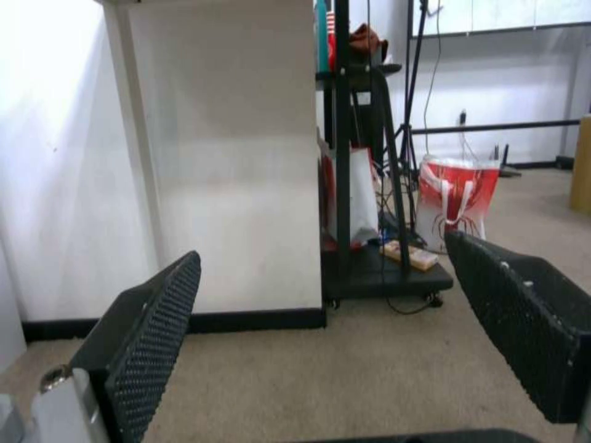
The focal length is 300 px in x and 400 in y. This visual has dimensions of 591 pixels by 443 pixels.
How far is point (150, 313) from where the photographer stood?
0.09m

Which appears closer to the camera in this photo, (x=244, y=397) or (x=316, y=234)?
(x=244, y=397)

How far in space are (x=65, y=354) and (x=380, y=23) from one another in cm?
267.5

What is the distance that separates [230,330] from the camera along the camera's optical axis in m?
0.93

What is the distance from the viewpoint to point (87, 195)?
854 mm

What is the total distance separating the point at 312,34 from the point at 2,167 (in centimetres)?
90.7

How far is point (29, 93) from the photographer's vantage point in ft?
2.59

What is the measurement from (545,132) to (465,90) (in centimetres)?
81.2

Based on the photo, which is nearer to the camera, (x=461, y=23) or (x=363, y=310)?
(x=363, y=310)

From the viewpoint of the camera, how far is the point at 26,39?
2.509 feet

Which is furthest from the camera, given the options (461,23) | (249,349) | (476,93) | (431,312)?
(476,93)

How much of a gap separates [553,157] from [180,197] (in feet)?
11.34

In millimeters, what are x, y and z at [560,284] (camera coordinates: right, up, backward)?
(68, -11, -77)

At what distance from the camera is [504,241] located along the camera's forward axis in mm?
1426

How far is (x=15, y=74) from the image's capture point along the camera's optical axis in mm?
782

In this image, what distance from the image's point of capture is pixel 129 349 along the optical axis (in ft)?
0.24

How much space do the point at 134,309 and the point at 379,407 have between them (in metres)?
0.67

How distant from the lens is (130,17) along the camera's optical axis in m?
0.74

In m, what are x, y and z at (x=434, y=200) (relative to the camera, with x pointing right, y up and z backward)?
(0.588, 0.088, -1.280)

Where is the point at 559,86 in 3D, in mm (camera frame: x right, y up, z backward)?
(2407, 980, -2724)

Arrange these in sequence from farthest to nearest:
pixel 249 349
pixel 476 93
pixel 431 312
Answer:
pixel 476 93 → pixel 431 312 → pixel 249 349

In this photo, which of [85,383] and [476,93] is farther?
[476,93]

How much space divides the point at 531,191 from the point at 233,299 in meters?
2.33
